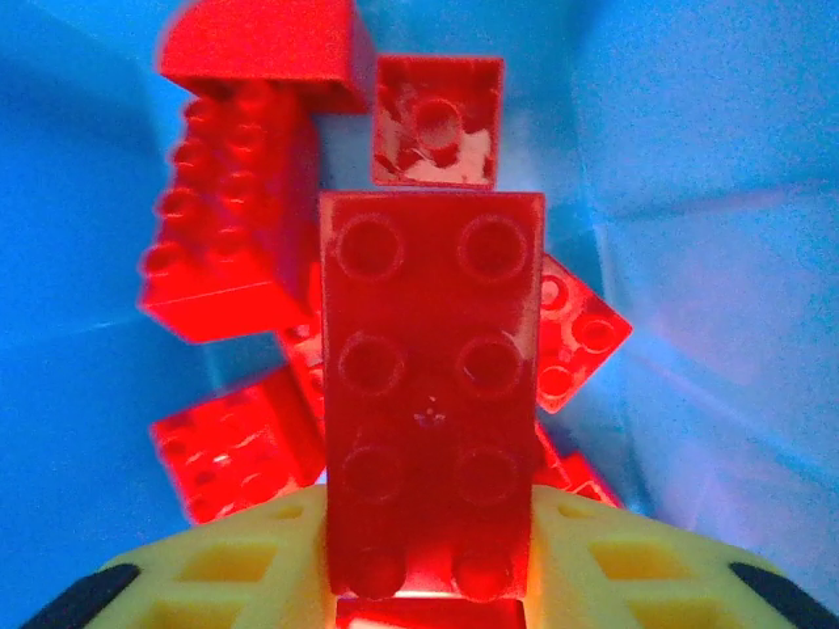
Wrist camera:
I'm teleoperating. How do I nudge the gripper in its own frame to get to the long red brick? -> Right: 0.000 m, up: 0.029 m and back: 0.006 m.
